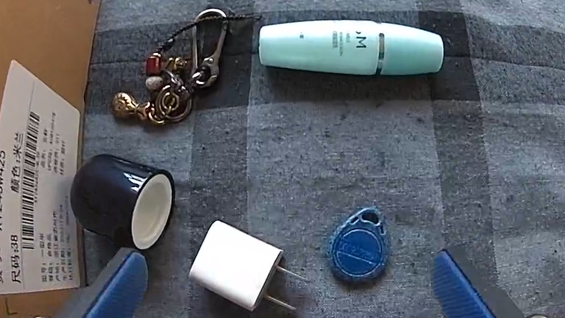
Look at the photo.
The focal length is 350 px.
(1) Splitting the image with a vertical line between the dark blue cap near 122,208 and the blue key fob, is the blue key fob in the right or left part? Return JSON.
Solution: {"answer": "right"}
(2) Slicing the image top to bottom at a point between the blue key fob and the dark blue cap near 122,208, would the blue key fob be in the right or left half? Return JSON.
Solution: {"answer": "right"}
